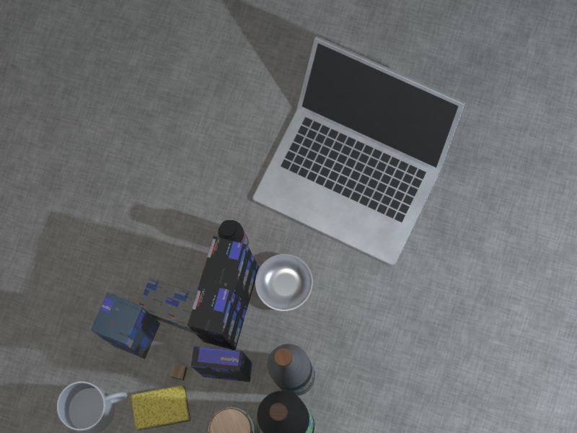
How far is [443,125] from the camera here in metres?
2.98

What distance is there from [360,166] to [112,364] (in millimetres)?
616

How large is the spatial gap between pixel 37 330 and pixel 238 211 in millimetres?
454

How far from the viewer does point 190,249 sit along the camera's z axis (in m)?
3.08

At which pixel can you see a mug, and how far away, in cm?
(87, 407), 303.1 cm

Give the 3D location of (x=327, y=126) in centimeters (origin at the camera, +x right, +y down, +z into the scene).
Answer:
(7.6, -17.7, 310.4)

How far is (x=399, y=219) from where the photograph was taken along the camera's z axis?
305.3 cm

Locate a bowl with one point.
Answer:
(284, 282)

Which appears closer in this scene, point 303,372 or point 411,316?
point 303,372

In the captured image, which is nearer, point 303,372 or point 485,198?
point 303,372

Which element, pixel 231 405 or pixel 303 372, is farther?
pixel 231 405

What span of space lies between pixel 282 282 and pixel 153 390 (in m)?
0.32

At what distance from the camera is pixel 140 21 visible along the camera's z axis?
3.19 m

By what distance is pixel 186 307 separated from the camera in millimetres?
2992

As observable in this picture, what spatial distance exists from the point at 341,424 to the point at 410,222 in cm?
41.1

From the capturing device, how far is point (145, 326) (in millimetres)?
2939

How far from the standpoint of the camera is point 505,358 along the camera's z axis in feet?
9.82

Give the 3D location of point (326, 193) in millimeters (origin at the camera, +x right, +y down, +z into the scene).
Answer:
(74, -46, 3076)

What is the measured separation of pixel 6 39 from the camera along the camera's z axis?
3206mm
